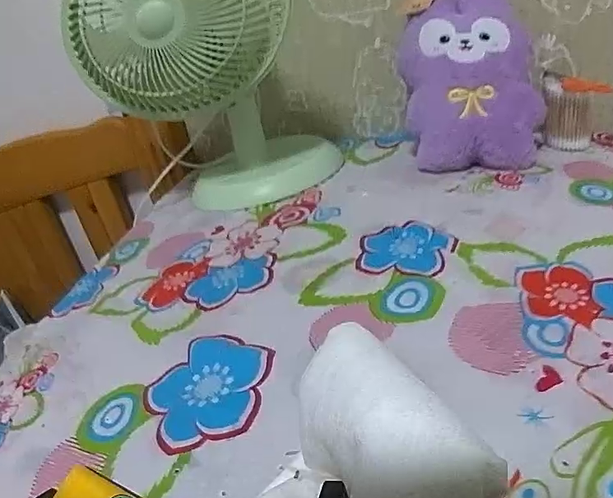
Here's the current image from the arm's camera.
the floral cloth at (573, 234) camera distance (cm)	34
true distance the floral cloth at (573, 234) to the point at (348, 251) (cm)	17
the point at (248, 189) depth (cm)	52
